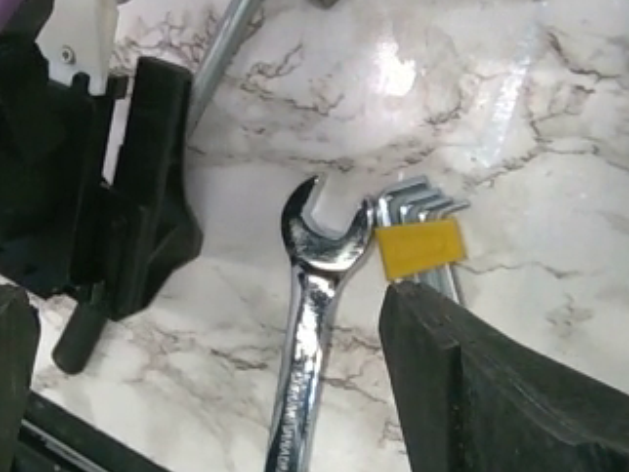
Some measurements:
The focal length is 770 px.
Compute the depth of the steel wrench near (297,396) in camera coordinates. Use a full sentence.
From the lens, the steel wrench near (297,396) is about 34.7 centimetres away.

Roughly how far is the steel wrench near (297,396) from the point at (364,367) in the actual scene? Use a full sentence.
The estimated distance from the point at (364,367) to the steel wrench near (297,396) is 3.3 centimetres.

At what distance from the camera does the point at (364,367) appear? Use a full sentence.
From the look of it, the point at (364,367) is 34.1 centimetres from the camera.

